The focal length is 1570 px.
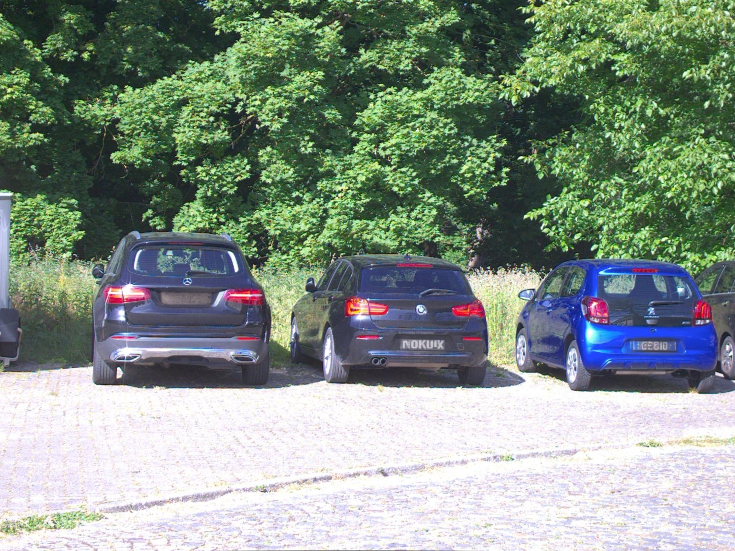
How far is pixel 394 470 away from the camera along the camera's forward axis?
1096cm

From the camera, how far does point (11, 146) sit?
93.0 feet

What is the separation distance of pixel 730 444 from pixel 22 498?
21.2ft

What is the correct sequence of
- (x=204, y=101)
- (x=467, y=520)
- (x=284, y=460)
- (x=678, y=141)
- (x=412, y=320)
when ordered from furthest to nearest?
1. (x=204, y=101)
2. (x=678, y=141)
3. (x=412, y=320)
4. (x=284, y=460)
5. (x=467, y=520)

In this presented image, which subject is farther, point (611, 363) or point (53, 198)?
point (53, 198)

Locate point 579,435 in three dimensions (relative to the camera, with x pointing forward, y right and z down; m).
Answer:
(13.56, 1.82, 1.37)

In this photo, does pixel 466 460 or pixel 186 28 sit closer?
pixel 466 460

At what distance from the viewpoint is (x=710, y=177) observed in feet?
89.9

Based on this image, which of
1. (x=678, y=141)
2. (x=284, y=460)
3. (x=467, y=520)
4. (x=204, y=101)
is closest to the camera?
(x=467, y=520)

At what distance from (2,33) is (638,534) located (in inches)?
863

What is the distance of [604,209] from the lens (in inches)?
1213

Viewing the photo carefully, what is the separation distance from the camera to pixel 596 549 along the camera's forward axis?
8.21 metres

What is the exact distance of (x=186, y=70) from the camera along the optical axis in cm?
3688

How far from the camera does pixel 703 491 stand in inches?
412

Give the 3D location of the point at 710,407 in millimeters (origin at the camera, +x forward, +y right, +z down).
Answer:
(16305, 3533, 1350)

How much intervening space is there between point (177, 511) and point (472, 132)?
20823mm

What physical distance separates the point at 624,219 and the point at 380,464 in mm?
19416

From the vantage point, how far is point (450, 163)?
29.4 m

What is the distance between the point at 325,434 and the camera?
43.1ft

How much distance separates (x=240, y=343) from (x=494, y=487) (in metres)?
5.96

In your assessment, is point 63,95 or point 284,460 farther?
point 63,95

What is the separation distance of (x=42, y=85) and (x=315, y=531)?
846 inches

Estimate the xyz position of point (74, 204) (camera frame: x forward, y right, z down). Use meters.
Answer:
(29.65, -5.54, -1.33)
